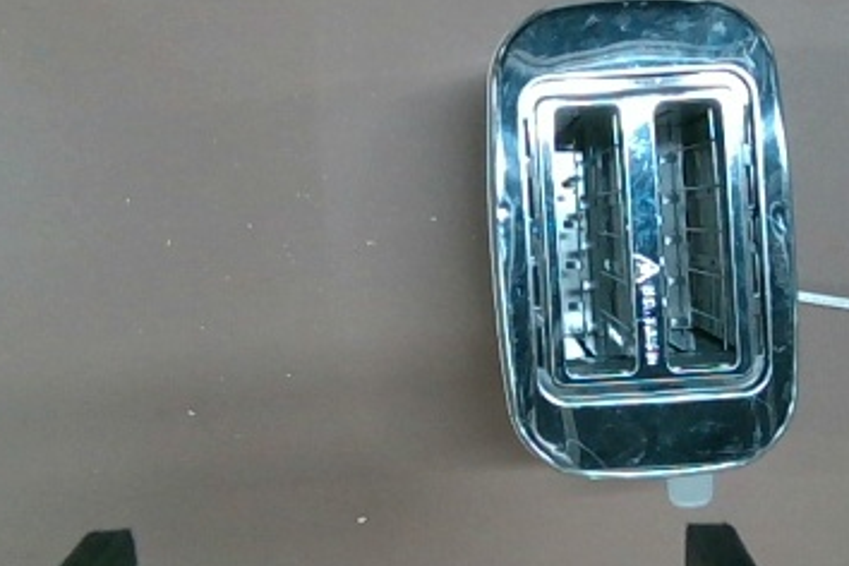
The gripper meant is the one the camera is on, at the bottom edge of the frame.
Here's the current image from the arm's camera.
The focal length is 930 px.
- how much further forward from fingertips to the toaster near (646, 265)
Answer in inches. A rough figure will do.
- 12 in.
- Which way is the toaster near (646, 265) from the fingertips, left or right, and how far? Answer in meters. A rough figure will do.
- 0.10 m right.
